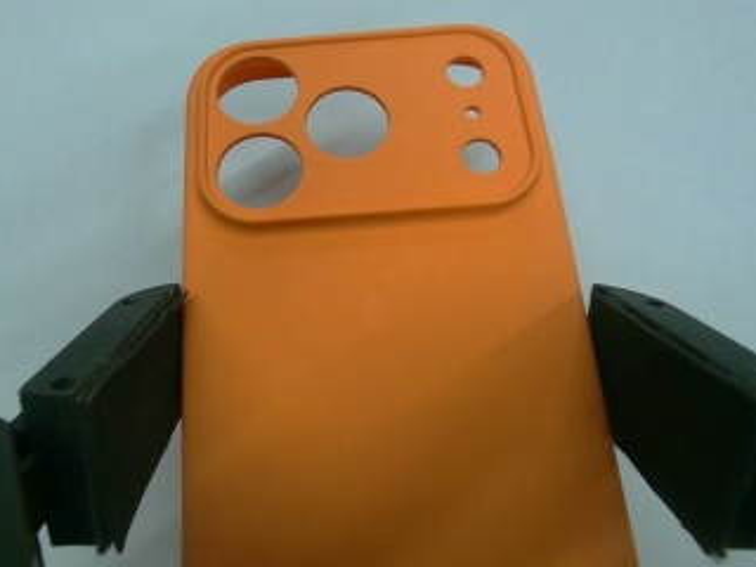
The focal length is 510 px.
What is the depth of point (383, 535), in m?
0.076
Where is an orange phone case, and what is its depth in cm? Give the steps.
Position in the image: (395, 435)
Edges: (190, 296), (582, 296)
Size in pixels = 582 - 190 = 392 px
True size ≈ 6.6 cm
Distance = focal length * true size / size in pixels = 510 * 6.6 / 392 = 8.6 cm
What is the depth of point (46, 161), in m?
0.150
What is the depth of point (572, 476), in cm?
7.9
